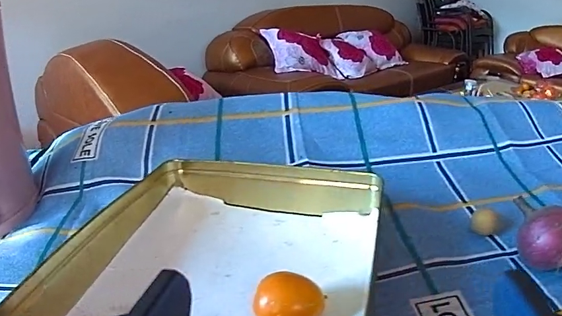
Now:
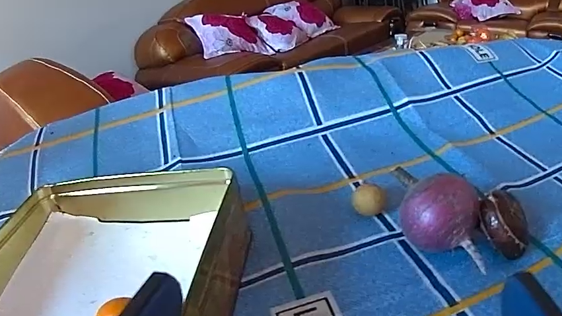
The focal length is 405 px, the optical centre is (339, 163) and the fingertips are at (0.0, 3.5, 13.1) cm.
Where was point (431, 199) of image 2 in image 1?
[549, 224]
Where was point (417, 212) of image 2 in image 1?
[537, 233]
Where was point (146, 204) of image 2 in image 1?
[277, 195]
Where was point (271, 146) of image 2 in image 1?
[392, 164]
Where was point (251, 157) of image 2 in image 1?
[374, 170]
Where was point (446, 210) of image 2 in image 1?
[560, 234]
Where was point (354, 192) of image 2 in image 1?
[471, 214]
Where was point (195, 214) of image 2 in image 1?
[329, 212]
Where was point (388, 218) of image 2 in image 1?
[498, 239]
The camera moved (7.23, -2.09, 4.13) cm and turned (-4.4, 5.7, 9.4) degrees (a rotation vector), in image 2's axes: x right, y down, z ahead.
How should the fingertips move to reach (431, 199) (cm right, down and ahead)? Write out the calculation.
Match in image 1: (549, 224)
Lens distortion: too large to triangulate
Estimated depth ~ 23.1 cm
Right of the camera = (x - centre x) * depth / focal length = (431 - 339) * 23.1 / 405 = 5.2 cm
Down from the camera = (y - centre y) * depth / focal length = (199 - 163) * 23.1 / 405 = 2.1 cm
From the fingertips = (right, down, depth) - fingertips = (5.2, 2.1, 23.1) - (0.0, 3.5, 13.1) = (5.2, -1.4, 10.0) cm
Would closing now pinch that exact spot? no
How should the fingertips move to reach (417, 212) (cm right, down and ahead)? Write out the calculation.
Match in image 1: (537, 233)
Lens distortion: too large to triangulate
Estimated depth ~ 23.4 cm
Right of the camera = (x - centre x) * depth / focal length = (417 - 339) * 23.4 / 405 = 4.5 cm
Down from the camera = (y - centre y) * depth / focal length = (212 - 163) * 23.4 / 405 = 2.8 cm
From the fingertips = (right, down, depth) - fingertips = (4.5, 2.8, 23.4) - (0.0, 3.5, 13.1) = (4.5, -0.7, 10.3) cm
Would closing now pinch that exact spot? no
